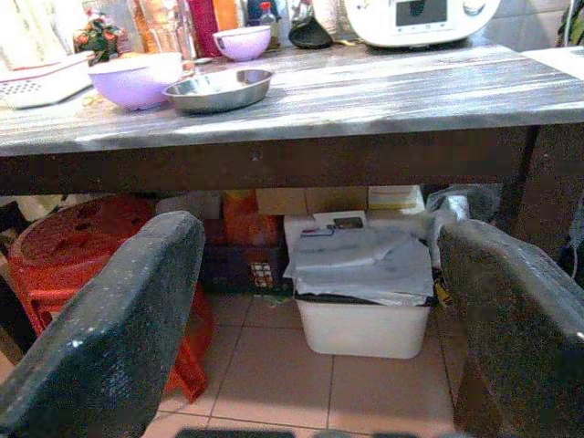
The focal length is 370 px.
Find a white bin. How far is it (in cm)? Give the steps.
Pixel: (374, 330)
Endpoints: (303, 327), (424, 333)
Size in the image = √((424 − 303)² + (333 − 327)²) = 121 px
Real size ≈ 29.3 cm
Distance = focal length × real size ÷ size in the image = 370 × 29.3 ÷ 121 = 89.6 cm
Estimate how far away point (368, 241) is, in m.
0.935
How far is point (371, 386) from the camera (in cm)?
90.1
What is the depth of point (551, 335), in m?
0.061
